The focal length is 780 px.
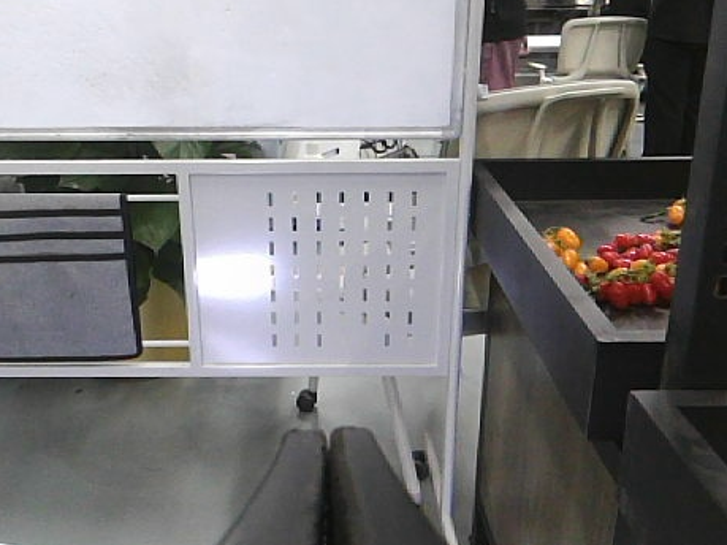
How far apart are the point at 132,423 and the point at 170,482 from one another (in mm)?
292

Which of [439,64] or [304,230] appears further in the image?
[304,230]

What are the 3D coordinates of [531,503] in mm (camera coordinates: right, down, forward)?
(234, 323, 1108)

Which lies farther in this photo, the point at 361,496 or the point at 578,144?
the point at 578,144

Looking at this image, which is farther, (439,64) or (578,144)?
(578,144)

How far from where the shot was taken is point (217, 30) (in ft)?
3.852

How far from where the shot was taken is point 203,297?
1321mm

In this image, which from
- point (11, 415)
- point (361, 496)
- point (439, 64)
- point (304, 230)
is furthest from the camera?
point (11, 415)

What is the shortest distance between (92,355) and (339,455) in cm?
132.5

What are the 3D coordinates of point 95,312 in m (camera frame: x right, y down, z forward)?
(-0.452, 0.069, 1.306)

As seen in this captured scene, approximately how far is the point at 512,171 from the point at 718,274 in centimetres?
76.8

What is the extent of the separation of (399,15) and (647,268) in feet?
1.713

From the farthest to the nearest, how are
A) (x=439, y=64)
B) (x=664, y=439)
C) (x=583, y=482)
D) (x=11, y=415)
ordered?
(x=11, y=415), (x=439, y=64), (x=583, y=482), (x=664, y=439)

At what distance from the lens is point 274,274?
1310 millimetres

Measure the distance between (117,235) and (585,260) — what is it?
721mm

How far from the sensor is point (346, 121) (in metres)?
1.226

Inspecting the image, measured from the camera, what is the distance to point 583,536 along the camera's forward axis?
0.889m

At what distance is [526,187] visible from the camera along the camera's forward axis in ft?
4.448

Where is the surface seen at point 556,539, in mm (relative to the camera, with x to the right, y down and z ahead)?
(240, 334, 991)

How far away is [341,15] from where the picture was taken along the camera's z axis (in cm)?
117.5

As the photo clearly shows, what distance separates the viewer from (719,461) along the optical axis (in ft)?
1.696

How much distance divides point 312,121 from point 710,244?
746mm

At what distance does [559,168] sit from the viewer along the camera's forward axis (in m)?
1.347
